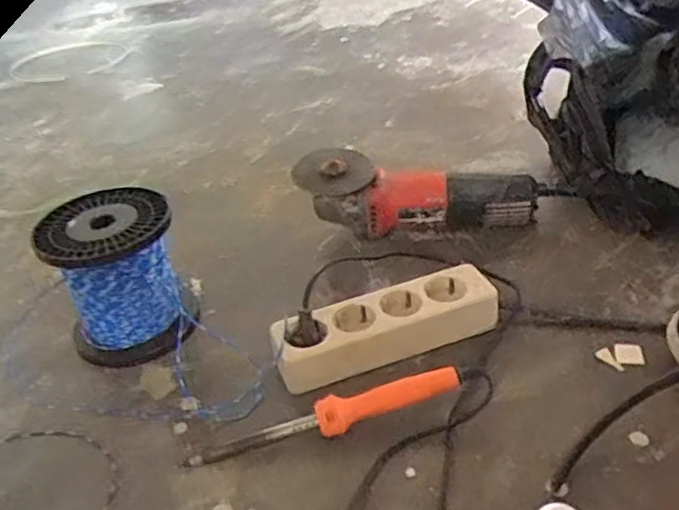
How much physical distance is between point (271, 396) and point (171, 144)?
1.953 ft

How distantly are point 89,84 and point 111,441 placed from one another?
1003mm

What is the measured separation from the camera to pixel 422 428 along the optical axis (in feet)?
1.719

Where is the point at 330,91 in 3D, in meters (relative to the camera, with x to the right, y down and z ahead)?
(-0.015, -0.285, 1.167)

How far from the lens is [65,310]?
692 mm

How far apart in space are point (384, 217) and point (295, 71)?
2.111 ft

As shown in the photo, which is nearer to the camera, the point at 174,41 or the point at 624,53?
the point at 624,53

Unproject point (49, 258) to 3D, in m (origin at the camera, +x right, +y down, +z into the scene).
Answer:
(-0.246, 0.003, 0.571)

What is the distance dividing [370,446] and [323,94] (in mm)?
759

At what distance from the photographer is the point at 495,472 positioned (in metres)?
0.491

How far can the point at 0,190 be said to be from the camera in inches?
38.24

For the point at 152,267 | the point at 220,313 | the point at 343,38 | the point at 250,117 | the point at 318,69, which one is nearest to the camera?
the point at 152,267

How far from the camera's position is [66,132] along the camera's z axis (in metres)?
1.156

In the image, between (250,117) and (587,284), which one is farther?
(250,117)

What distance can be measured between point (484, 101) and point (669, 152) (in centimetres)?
36.1

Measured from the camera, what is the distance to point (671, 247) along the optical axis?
0.690 metres

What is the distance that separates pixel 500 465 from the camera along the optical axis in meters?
0.495

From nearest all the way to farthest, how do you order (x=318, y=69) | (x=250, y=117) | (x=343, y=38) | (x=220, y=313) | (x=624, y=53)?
(x=220, y=313), (x=624, y=53), (x=250, y=117), (x=318, y=69), (x=343, y=38)

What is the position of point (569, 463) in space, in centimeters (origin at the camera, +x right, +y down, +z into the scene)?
(16.6, 15.1, 48.6)

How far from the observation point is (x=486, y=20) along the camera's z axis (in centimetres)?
147.2

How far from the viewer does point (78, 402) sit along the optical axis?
58.6 cm

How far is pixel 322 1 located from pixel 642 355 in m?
1.369

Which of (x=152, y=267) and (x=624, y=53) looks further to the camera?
(x=624, y=53)
